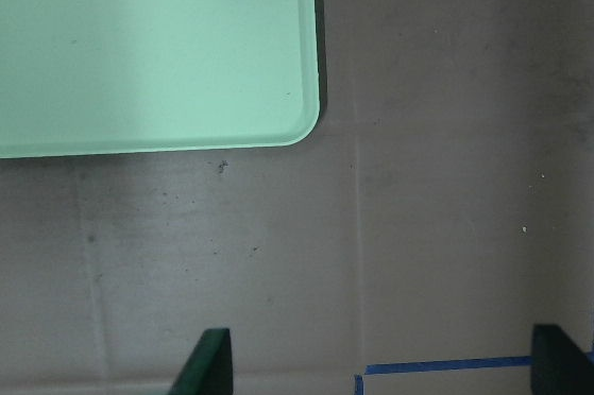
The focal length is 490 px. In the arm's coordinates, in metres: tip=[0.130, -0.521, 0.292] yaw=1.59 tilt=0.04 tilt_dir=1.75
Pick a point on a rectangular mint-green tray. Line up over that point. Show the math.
Rectangular mint-green tray: pixel (159, 24)
Spot straight below the gripper: (346, 193)
Error right in the image ≈ -0.156 m
Error up in the image ≈ 0.152 m
Image right, in the arm's axes = (cos(yaw), sin(yaw)) = (cos(1.59), sin(1.59)) = (-0.019, 1.000)
Image up, in the arm's axes = (-sin(yaw), cos(yaw)) = (-1.000, -0.019)
Move = error right · image right + error up · image up = -0.156 · (-0.019, 1.000) + 0.152 · (-1.000, -0.019) = (-0.149, -0.159) m
Target = tip + move = (0.130, -0.521) + (-0.149, -0.159) = (-0.019, -0.680) m
Length of the move = √((-0.149)² + (-0.159)²) = 0.218 m
Lined up before the move (within 0.02 m)? 0.218 ≥ 0.02, so no
